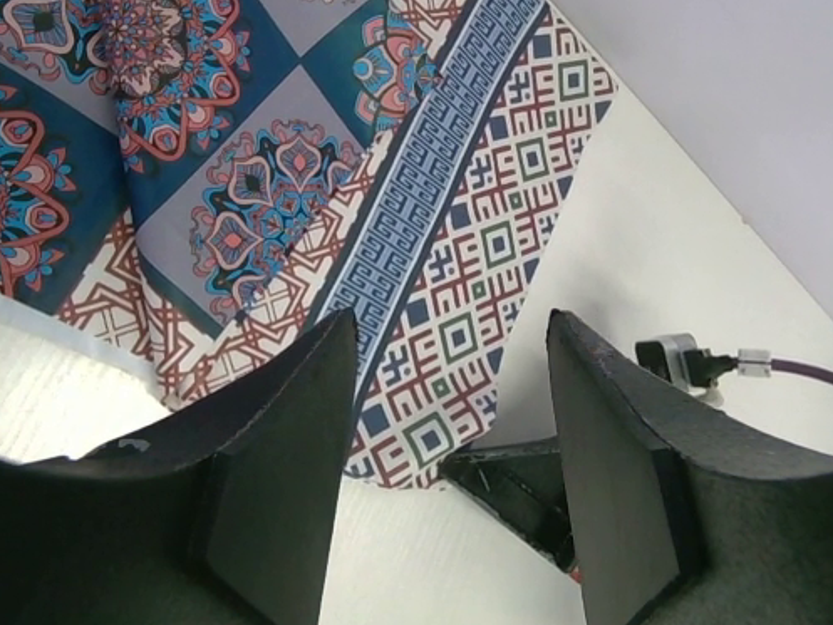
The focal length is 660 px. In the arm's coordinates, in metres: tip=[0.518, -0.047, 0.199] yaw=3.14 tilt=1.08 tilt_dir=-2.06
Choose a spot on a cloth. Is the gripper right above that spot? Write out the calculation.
Cloth: pixel (243, 86)
Where the gripper would land: (190, 290)
Gap right in the image: about 0.023 m
Gap up in the image: about 0.090 m
Image right, in the arm's axes = (cos(yaw), sin(yaw)) = (cos(3.14), sin(3.14)) = (-1.000, 0.002)
Image up, in the arm's axes = (-sin(yaw), cos(yaw)) = (-0.002, -1.000)
Move = gap right * image right + gap up * image up = 0.023 * (-1.000, 0.002) + 0.090 * (-0.002, -1.000) = (-0.023, -0.090) m
Target = tip + move = (0.518, -0.047) + (-0.023, -0.090) = (0.495, -0.137) m
Distance to move = sqrt((-0.023)^2 + (-0.090)^2) = 0.093 m
Lined up (within 0.02 m)? 0.093 >= 0.02, so no
